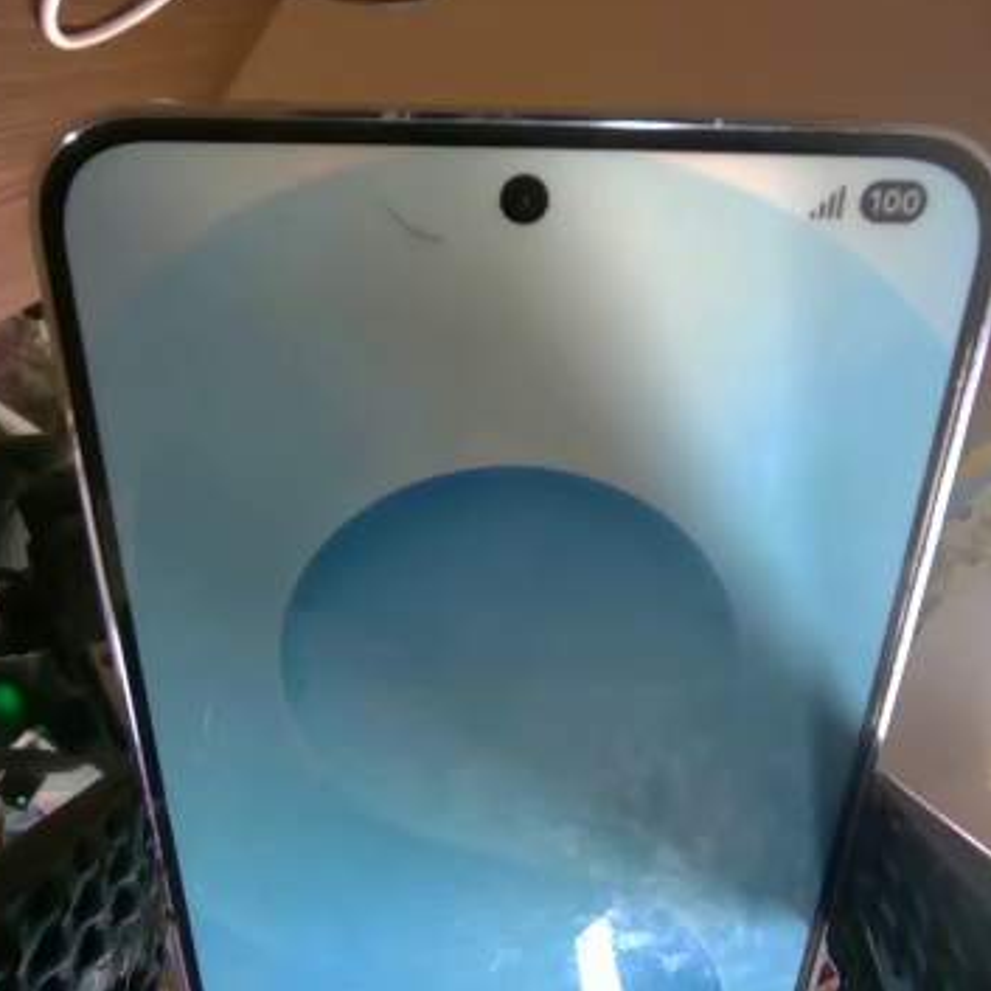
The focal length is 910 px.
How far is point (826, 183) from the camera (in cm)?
6.5
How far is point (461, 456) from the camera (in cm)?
7.3
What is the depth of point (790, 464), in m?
0.07
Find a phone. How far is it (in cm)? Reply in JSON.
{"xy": [520, 374], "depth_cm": 7.1}
